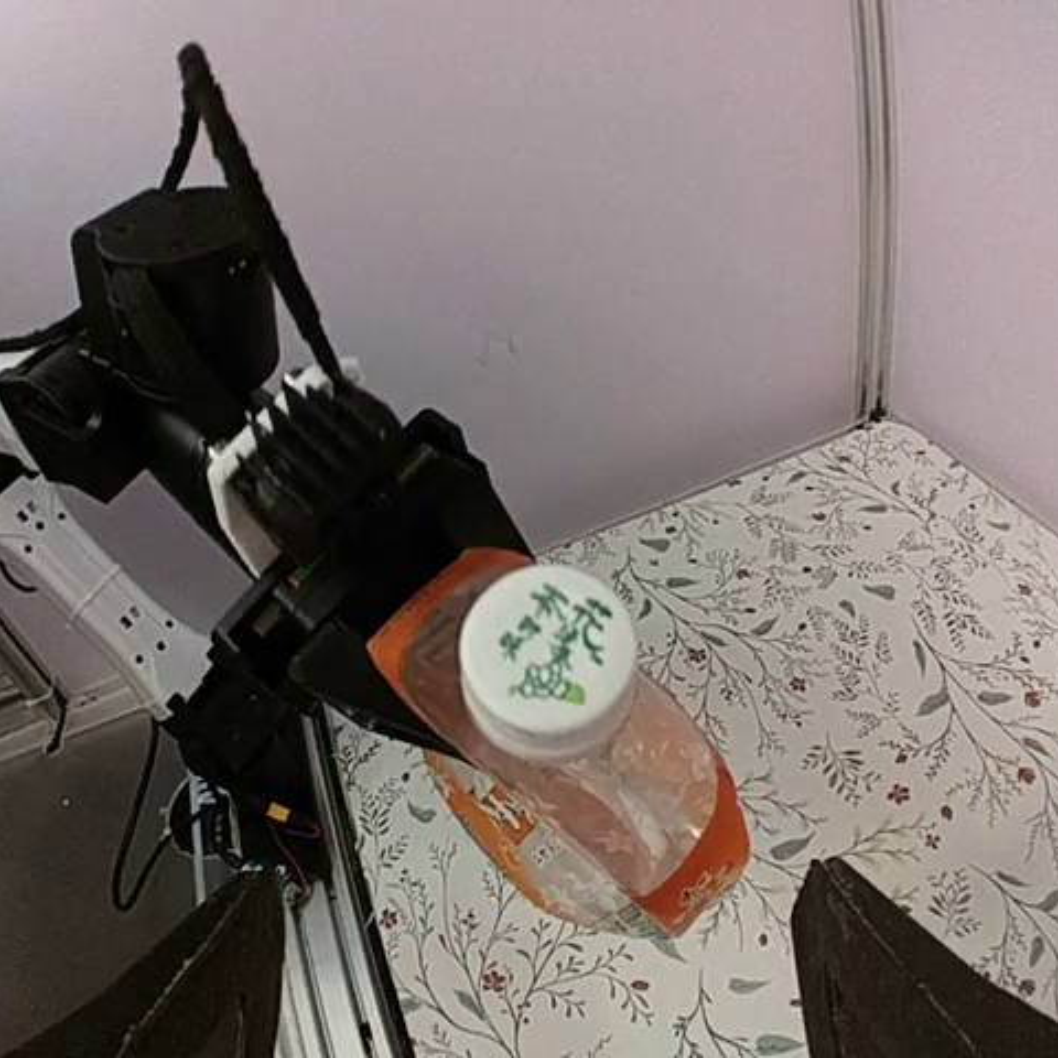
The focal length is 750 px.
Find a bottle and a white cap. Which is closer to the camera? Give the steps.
Bottle: at (591, 787), depth ≈ 14.1 cm
White cap: at (547, 633), depth ≈ 11.7 cm
Comparison: 11.7 < 14.1
Closer to the camera: white cap
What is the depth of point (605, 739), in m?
0.113
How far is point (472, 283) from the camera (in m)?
0.641
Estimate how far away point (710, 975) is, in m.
0.409
